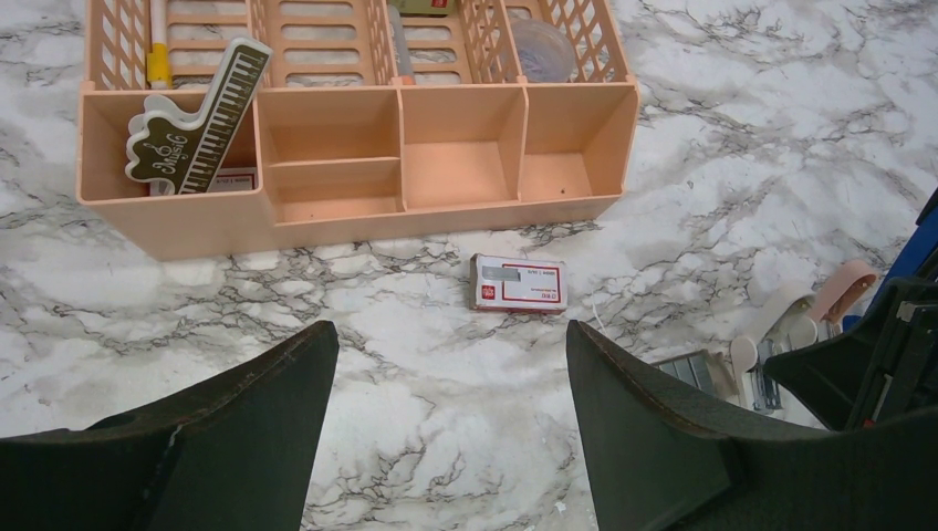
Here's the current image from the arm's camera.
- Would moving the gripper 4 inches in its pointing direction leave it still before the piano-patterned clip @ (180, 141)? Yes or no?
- Yes.
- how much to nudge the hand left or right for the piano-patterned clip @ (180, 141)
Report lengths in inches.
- Probably 5.8 inches left.
